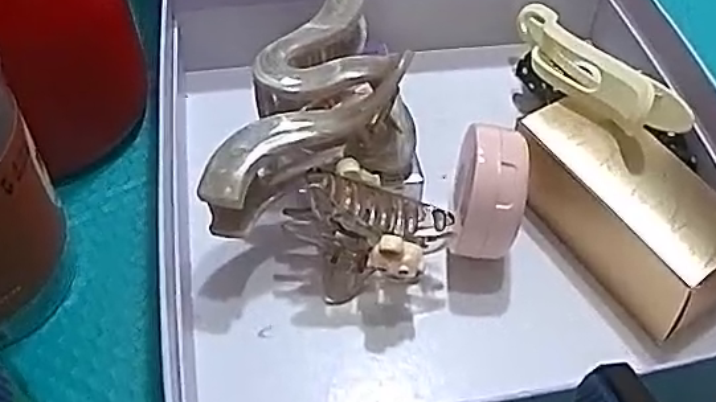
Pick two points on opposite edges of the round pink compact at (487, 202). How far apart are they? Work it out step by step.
Actual size ≈ 4.9 cm
Opposite edges: (482, 261), (496, 125)
Size in pixels = √((496 - 482)² + (261 - 125)²) = 137 px
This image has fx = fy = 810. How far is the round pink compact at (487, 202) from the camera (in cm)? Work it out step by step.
Distance = focal length × actual size / size in pixels = 810 × 4.9 / 137 = 29.0 cm
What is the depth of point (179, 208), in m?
0.297
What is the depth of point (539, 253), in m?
0.307
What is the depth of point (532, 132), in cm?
30.4
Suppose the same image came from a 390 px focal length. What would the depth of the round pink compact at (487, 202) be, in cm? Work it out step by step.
Distance = focal length × actual size / size in pixels = 390 × 4.9 / 137 = 13.9 cm
